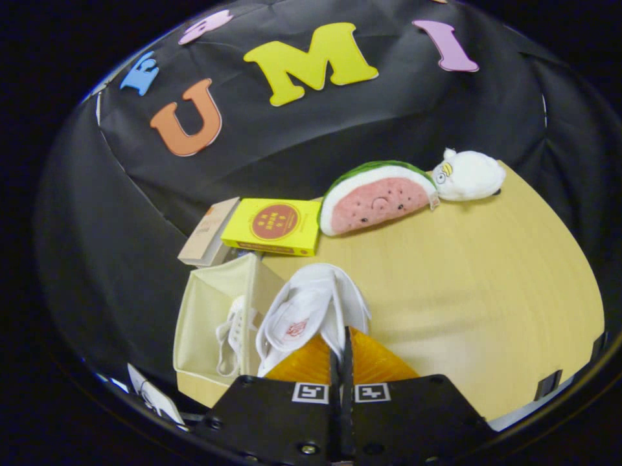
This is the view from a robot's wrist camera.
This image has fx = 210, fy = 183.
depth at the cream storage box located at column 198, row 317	14.5 inches
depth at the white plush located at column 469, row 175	14.1 inches
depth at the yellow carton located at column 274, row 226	21.8 inches
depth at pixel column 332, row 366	3.3 inches
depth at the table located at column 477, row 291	10.6 inches
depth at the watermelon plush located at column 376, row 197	17.1 inches
